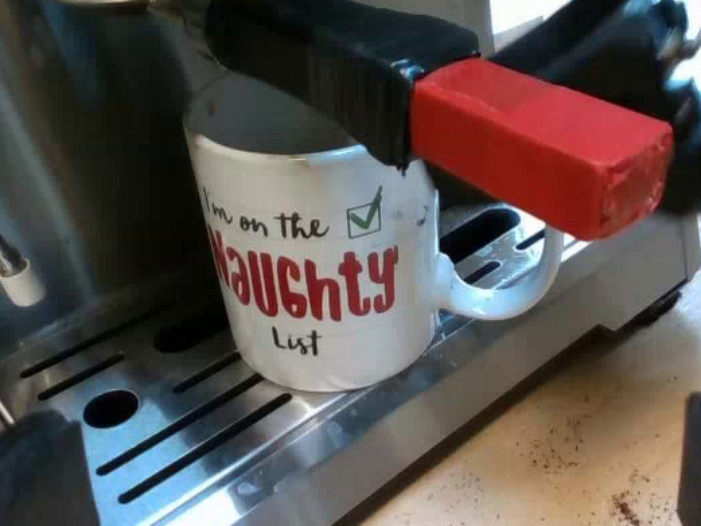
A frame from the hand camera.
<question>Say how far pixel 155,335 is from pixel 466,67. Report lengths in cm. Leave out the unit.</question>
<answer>19.5</answer>
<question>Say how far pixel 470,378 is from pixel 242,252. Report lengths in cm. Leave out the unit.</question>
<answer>10.2</answer>
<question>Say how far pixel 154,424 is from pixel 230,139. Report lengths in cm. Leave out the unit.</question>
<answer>10.0</answer>
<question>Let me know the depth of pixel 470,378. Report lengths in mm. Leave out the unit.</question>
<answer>305</answer>
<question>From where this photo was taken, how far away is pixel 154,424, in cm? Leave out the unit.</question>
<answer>27.8</answer>
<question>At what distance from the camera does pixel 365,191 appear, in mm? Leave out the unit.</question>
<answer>241</answer>
